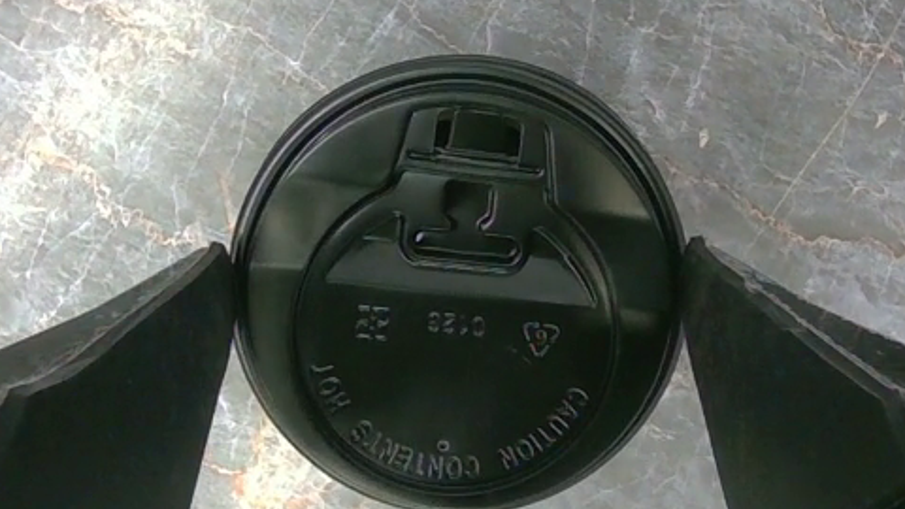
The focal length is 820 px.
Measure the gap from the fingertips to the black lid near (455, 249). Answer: 7 mm
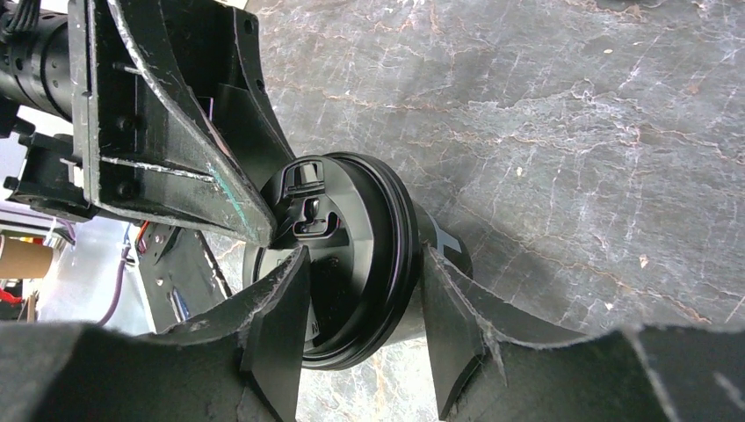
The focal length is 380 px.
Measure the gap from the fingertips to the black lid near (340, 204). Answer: 25 mm
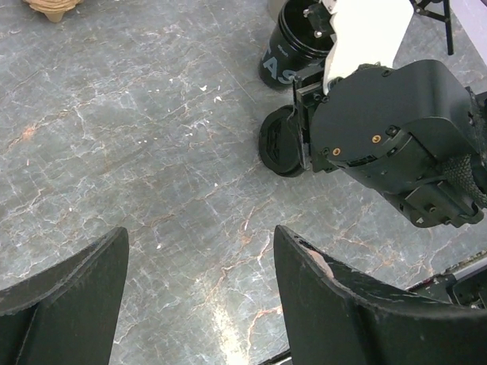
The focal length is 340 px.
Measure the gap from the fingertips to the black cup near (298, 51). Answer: 347 mm
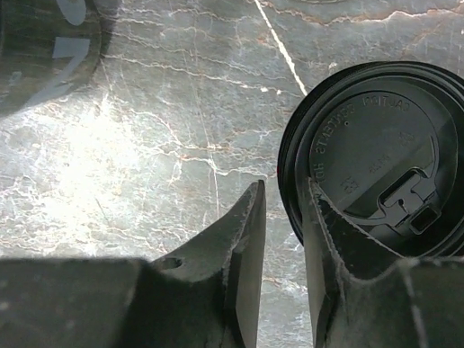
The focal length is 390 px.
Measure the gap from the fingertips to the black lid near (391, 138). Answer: 53 mm
